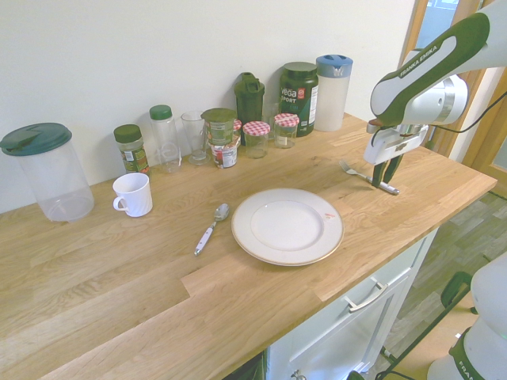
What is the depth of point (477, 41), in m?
0.422
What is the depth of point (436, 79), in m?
0.492
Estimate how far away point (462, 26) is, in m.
0.438
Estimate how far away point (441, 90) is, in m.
0.577
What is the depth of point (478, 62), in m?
0.442
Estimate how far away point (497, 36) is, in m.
0.409
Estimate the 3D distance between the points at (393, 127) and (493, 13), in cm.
32.3
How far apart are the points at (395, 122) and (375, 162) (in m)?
0.154
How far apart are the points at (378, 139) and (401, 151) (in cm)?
11.3
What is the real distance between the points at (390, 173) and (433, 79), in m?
0.392
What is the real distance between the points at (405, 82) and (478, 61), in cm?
11.5
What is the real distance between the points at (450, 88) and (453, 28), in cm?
15.3
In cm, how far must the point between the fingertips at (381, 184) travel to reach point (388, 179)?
2.6
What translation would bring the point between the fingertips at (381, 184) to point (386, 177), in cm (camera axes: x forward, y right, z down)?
0.8, 1.9, -1.8
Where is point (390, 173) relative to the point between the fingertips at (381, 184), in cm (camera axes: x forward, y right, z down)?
-0.5, 2.2, -2.8
